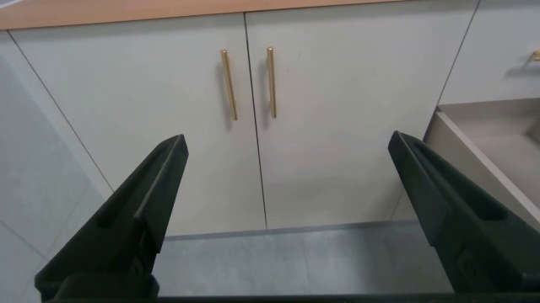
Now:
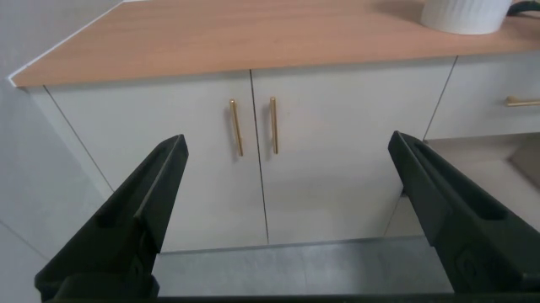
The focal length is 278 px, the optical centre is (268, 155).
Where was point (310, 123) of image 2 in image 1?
[312, 82]
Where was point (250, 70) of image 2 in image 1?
[244, 13]
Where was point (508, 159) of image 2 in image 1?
[527, 133]
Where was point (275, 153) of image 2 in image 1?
[273, 118]
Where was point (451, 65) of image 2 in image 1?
[473, 10]
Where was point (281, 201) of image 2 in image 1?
[280, 178]
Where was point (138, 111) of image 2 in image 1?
[119, 65]
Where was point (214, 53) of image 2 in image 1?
out of view
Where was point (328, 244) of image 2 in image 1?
[331, 230]
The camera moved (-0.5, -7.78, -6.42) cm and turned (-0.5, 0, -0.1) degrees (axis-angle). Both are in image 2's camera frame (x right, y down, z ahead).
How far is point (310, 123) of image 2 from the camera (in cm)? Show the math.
In image 1: (312, 82)
Lens distortion: small
Without the rotation = (312, 82) rotated by (0.5, 0, 0.1) degrees = (312, 79)
Parallax in y = 79 - 123 = -44 px
Pixels from centre = 79 - 155 = -76 px
Depth = (focal length · move down - pixels from centre · move ahead) / parallax = (278 · (-7.78) - (-76) · (-6.42)) / (-44) = (-2162.84 - 487.92) / (-44) = -2650.76 / (-44) = 60.2 cm
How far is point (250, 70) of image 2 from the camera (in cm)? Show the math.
In image 1: (244, 13)
Lens distortion: small
Without the rotation = (244, 13) rotated by (0.5, 0, 0.1) degrees = (244, 10)
Parallax in y = 10 - 70 = -60 px
Pixels from centre = 10 - 155 = -145 px
Depth = (focal length · move down - pixels from centre · move ahead) / parallax = (278 · (-7.78) - (-145) · (-6.42)) / (-60) = (-2162.84 - 930.9) / (-60) = -3093.74 / (-60) = 51.6 cm
